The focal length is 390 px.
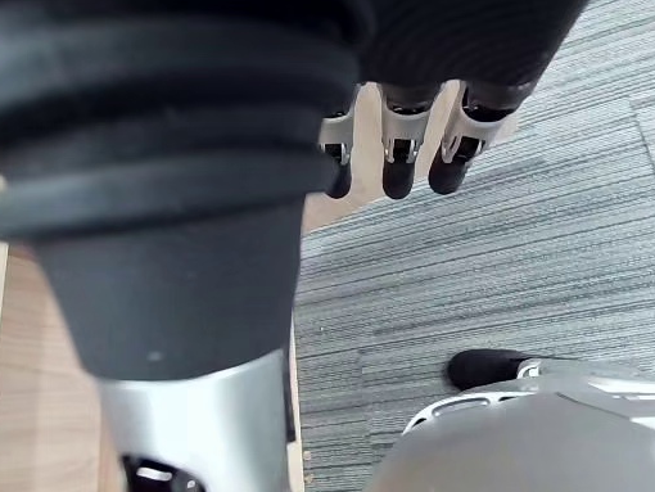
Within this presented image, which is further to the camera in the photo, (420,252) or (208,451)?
(420,252)

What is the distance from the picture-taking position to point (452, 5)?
2.54 inches

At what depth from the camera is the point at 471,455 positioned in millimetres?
91

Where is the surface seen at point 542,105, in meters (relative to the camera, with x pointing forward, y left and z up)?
(0.664, -0.363, 0.236)

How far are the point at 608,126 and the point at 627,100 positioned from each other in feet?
0.171

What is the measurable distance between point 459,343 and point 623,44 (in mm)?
566

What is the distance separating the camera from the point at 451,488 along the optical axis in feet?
0.260

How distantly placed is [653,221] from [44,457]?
908 millimetres

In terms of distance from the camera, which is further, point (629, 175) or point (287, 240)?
point (629, 175)

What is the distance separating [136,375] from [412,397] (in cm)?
59.4

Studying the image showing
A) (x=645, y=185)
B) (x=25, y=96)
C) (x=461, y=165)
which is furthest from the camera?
(x=645, y=185)

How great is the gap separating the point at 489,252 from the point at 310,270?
1.037ft

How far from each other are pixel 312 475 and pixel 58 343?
433 mm

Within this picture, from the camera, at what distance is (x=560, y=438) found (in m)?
0.096

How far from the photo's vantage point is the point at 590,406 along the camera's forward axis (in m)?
0.130

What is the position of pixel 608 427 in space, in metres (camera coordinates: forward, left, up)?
(0.104, -0.081, -0.052)

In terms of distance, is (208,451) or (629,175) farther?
(629,175)

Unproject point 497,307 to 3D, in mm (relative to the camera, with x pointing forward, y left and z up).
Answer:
(580, -261, -95)

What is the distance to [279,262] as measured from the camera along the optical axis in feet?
0.197

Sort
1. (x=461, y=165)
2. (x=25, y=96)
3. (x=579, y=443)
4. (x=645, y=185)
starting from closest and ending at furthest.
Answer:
(x=25, y=96) → (x=579, y=443) → (x=461, y=165) → (x=645, y=185)

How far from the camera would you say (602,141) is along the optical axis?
60.5cm

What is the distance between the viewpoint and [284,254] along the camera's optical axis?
6.1 cm

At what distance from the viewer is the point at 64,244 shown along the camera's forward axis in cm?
4.8
